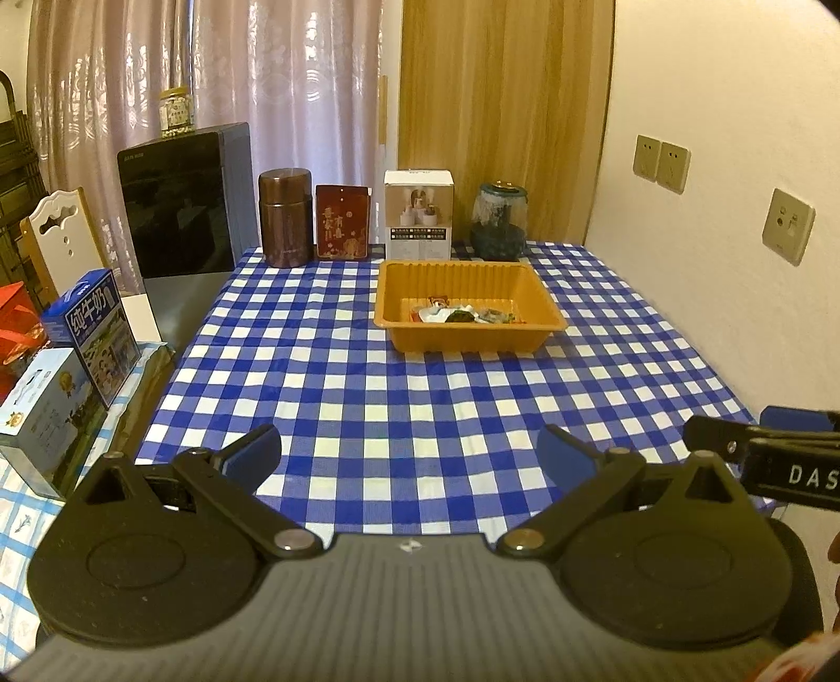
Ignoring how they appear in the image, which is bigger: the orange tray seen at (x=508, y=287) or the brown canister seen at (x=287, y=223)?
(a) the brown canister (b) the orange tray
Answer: (b)
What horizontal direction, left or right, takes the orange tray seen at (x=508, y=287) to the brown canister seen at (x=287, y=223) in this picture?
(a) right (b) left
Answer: (b)
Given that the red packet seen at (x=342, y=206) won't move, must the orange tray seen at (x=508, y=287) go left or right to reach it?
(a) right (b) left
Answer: (b)
